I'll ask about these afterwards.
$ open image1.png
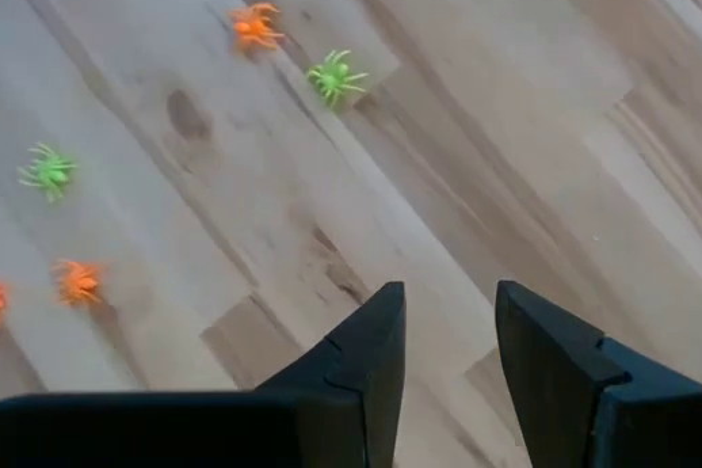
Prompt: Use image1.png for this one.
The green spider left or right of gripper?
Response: left

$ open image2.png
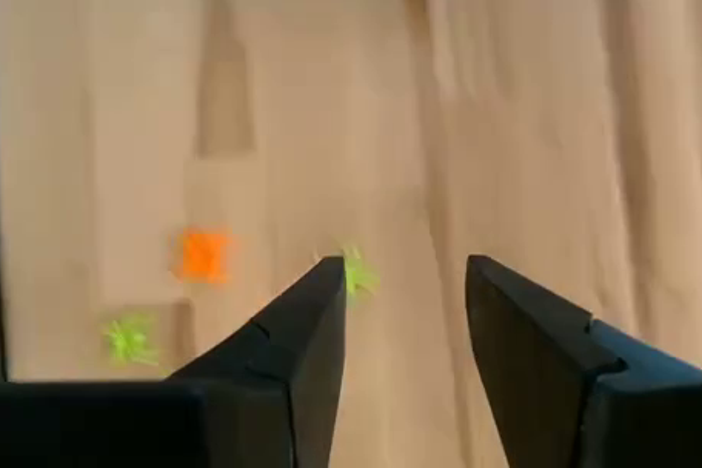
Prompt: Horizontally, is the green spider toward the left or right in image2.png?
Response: left

